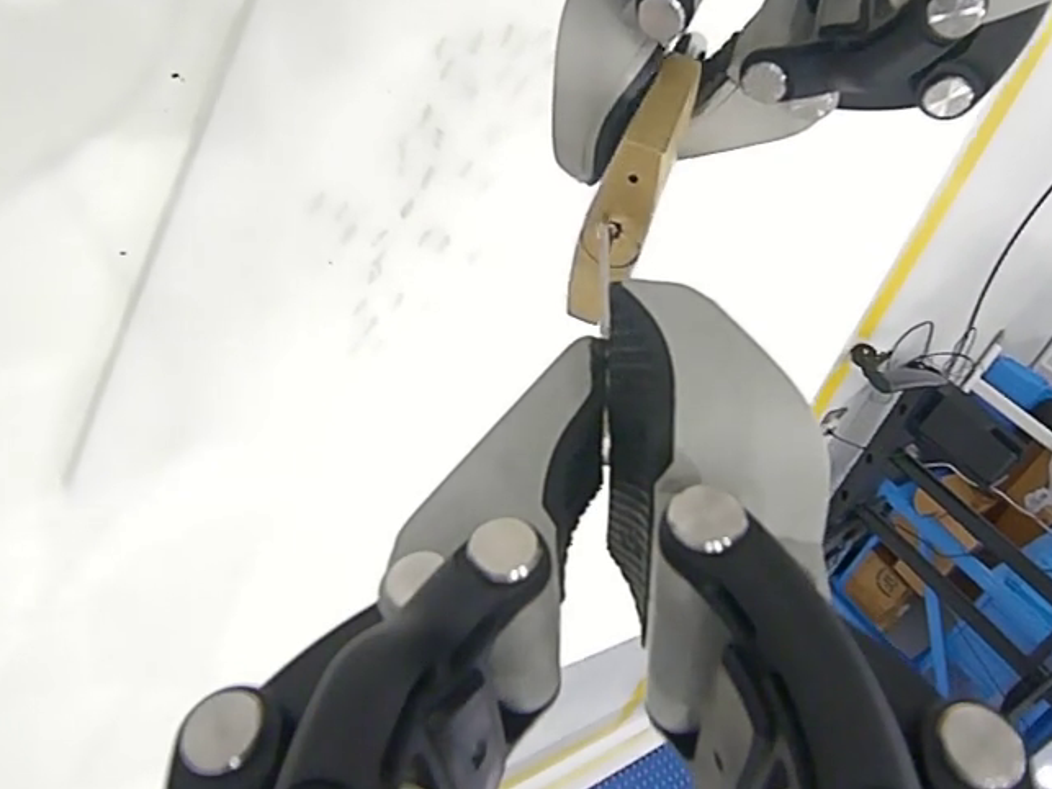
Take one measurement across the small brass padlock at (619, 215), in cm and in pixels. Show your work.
Real size: about 5.5 cm
Opposite edges: (580, 320), (683, 48)
Apparent size = sqrt((683 - 580)^2 + (320 - 48)^2) = 291 px
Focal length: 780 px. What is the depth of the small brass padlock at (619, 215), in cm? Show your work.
Distance = focal length * real size / apparent size = 780 * 5.5 / 291 = 14.7 cm
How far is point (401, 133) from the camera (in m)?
0.271
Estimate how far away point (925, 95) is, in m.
0.134
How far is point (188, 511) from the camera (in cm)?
32.8
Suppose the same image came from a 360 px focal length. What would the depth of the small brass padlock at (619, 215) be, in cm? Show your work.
Distance = focal length * real size / apparent size = 360 * 5.5 / 291 = 6.8 cm
